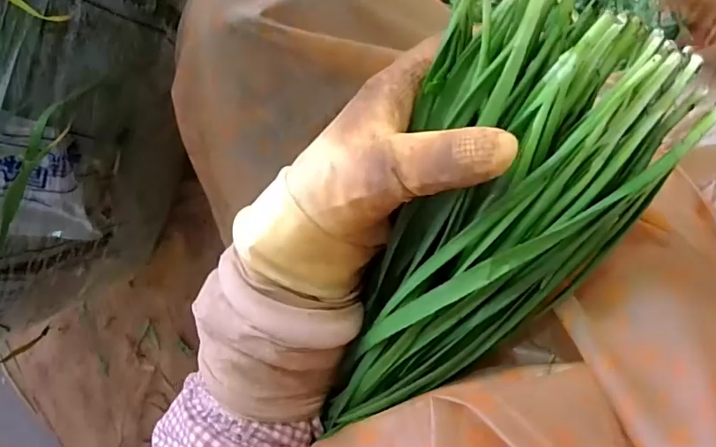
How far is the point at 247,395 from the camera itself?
0.27 m

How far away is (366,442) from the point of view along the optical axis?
23.2cm

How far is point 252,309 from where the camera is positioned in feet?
0.81

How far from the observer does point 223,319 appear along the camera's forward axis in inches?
10.00

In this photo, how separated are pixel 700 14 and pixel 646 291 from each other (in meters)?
0.15

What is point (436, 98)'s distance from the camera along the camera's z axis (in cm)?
23.7

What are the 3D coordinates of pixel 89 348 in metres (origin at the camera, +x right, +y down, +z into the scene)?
(-0.482, 0.220, 0.853)

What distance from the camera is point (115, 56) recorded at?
0.41m

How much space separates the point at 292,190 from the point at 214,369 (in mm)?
112

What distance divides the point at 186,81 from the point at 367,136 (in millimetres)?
130

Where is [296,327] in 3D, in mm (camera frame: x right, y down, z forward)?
(-29, 48, 247)

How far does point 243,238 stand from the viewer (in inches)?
9.86

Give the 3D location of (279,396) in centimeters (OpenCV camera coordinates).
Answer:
(-4.5, 9.1, 27.5)

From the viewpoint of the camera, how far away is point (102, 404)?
0.86m

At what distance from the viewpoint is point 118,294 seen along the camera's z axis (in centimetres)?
79.4
